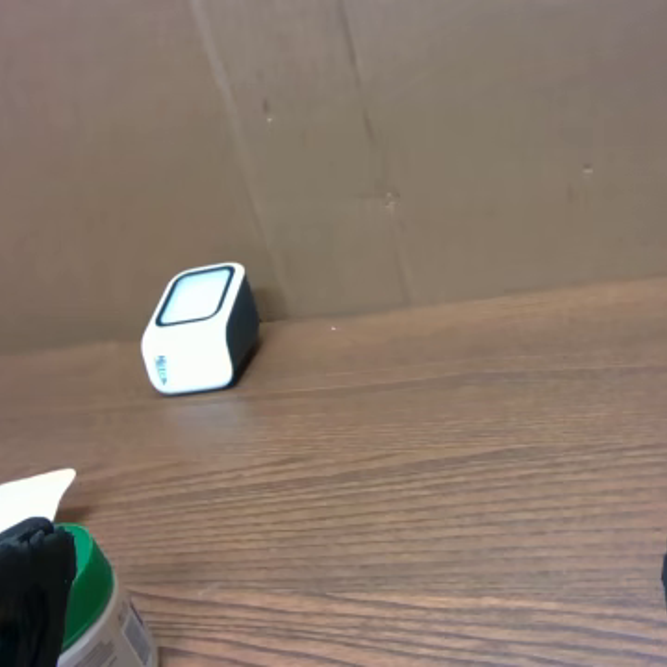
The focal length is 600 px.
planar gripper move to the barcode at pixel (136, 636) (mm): 119 to the left, then 183 down
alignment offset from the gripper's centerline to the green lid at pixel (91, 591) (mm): 128 to the left, then 142 down
